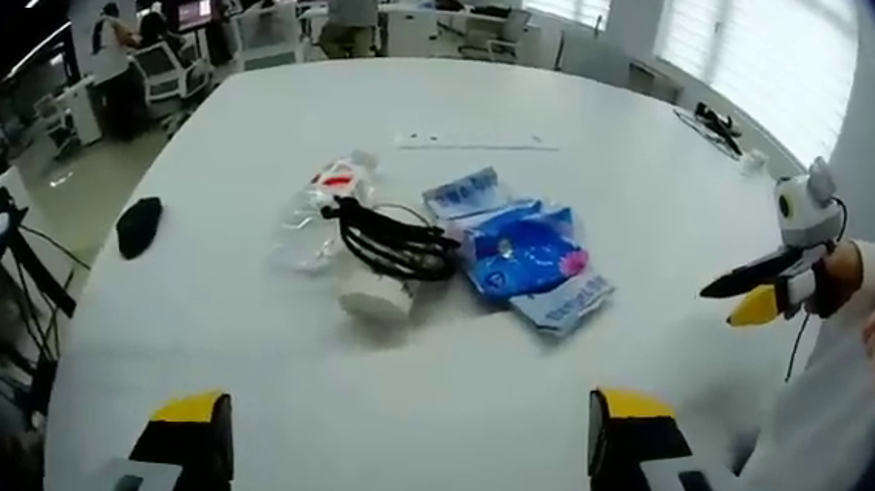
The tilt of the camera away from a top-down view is 45 degrees.
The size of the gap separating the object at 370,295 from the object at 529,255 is 54mm.
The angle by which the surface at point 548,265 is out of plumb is 81 degrees.
